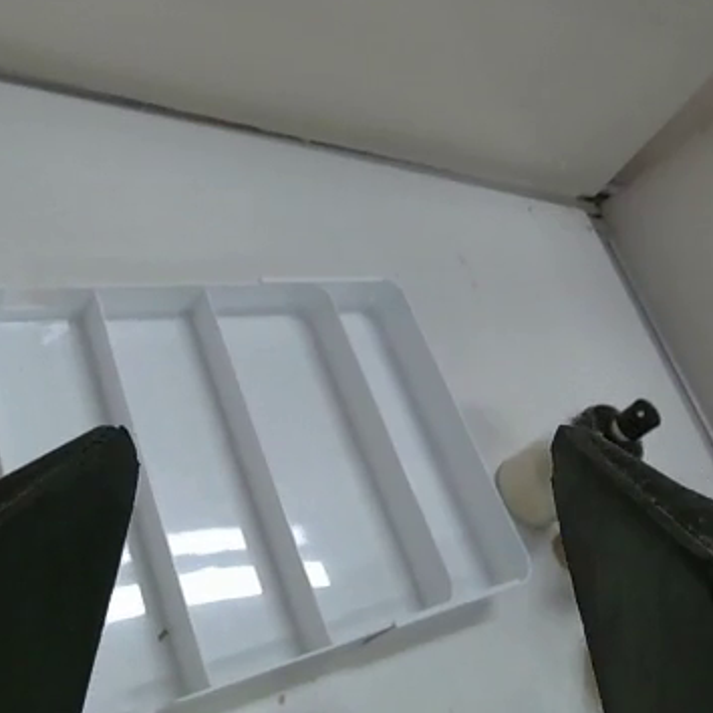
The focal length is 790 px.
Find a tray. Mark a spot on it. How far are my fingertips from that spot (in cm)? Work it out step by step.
Where the fingertips would meet: pixel (341, 442), depth ≈ 14.9 cm
Tray: pixel (319, 510), depth ≈ 54.9 cm
Forward = object depth − fingertip depth = 54.9 − 14.9 = 40.0 cm
Right of the fingertips ≈ -3.1 cm
Down from the fingertips ≈ 9.1 cm
Total distance = √(forward² + right² + down²) = √(40.0² + (-3.1)² + 9.1²) = 41.1 cm
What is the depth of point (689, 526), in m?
0.093
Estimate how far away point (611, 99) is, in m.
0.905
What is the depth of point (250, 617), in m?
0.482
